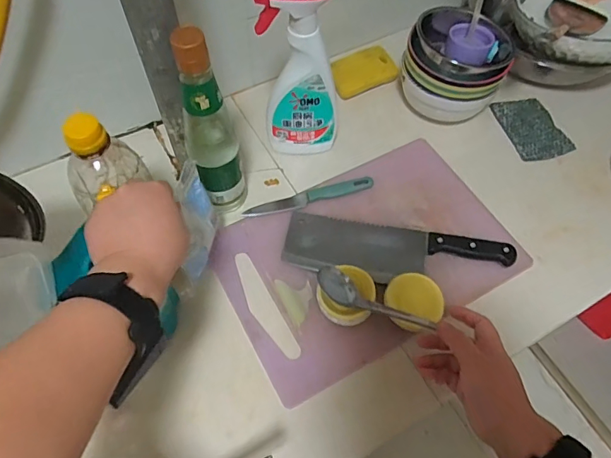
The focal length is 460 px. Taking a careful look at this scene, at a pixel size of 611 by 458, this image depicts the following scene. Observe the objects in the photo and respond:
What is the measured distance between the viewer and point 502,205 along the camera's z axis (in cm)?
65.2

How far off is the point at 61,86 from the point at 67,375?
1.552 ft

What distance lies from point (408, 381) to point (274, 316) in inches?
6.92

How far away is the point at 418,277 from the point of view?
1.829 feet

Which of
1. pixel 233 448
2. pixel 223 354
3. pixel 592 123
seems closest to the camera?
pixel 233 448

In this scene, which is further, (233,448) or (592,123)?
(592,123)

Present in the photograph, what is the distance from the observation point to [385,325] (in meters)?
0.559

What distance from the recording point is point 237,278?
1.917 feet

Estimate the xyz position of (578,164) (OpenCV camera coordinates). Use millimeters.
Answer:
(417, -98, 695)

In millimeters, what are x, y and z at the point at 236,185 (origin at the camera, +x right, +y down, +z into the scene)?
(-92, -58, 606)

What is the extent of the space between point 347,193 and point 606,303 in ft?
3.056

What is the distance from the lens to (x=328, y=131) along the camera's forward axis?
65.0cm

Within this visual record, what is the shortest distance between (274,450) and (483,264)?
0.340m

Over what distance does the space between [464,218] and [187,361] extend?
0.412 m

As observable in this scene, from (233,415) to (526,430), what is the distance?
29.7 cm

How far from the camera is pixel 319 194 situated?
0.643 meters

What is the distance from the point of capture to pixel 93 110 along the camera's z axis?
65.2 centimetres

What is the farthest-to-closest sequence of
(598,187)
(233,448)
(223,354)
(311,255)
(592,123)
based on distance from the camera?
(592,123) → (598,187) → (311,255) → (223,354) → (233,448)

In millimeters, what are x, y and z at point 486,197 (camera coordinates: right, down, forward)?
(260, -45, 655)

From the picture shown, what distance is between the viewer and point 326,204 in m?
0.641

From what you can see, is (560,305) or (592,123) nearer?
(560,305)

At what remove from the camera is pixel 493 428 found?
412mm

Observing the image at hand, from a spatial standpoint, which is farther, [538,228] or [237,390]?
[538,228]
